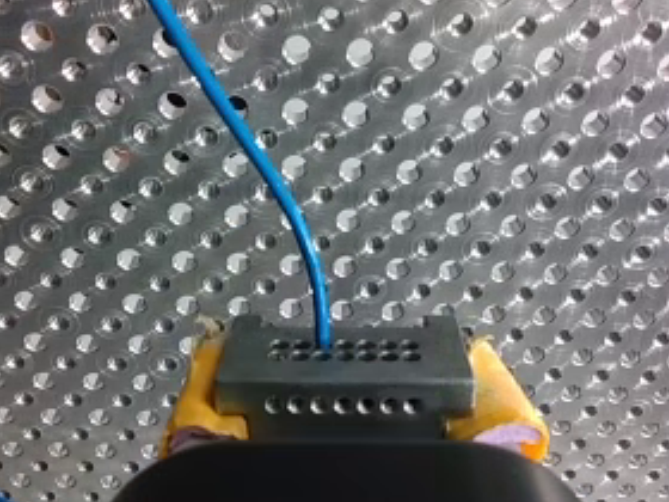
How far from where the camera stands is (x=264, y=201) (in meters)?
0.30

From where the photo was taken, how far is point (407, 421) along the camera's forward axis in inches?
4.45

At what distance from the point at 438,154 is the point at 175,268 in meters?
0.12

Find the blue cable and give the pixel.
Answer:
[235, 125]

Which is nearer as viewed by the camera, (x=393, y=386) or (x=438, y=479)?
(x=438, y=479)

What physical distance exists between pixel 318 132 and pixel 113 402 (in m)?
0.17

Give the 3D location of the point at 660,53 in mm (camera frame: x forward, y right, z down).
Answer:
(272, 122, -74)

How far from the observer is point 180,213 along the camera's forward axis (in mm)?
300

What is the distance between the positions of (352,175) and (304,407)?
190mm

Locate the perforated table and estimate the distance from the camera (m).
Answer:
(600, 201), 0.304 m

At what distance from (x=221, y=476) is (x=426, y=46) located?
21.8 centimetres

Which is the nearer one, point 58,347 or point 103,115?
point 103,115

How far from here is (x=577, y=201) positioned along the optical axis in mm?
303

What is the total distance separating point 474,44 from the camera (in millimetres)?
268

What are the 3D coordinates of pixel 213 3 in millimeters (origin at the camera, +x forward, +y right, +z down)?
(260, -43, -88)

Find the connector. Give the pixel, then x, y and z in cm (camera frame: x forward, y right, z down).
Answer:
(345,376), at (11.3, 0.2, 2.0)

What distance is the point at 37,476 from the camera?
360 millimetres

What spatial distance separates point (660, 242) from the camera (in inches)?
12.35

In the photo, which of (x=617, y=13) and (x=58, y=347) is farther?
(x=58, y=347)

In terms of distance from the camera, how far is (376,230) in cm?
30.6
